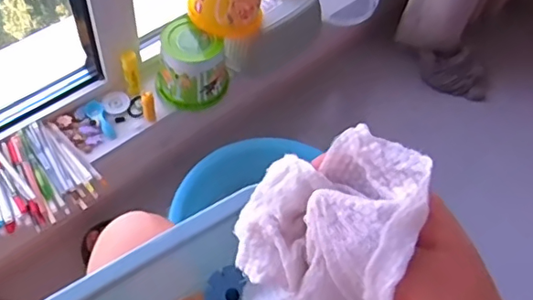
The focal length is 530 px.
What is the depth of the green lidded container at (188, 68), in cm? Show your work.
Opposite edges: (186, 14), (186, 110)
Physical span: about 17.6 cm
Span in the image = 110 - 14 = 96 px
Distance = focal length * physical span / span in the image = 530 * 17.6 / 96 = 97.2 cm
